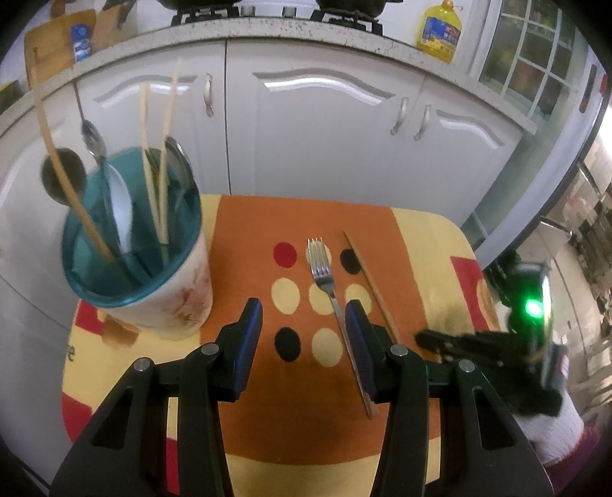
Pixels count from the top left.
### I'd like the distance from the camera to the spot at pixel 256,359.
Its depth is about 8.0 in.

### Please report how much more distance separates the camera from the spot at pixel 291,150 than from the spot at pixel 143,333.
14.4 in.

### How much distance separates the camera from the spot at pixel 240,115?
Somewhere near 18.6 in.

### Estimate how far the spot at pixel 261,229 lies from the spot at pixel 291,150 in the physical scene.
13.7 in

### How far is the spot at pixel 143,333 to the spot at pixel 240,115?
19.2 in

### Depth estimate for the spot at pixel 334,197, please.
Roughly 27.3 in.

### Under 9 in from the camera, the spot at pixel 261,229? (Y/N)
N.

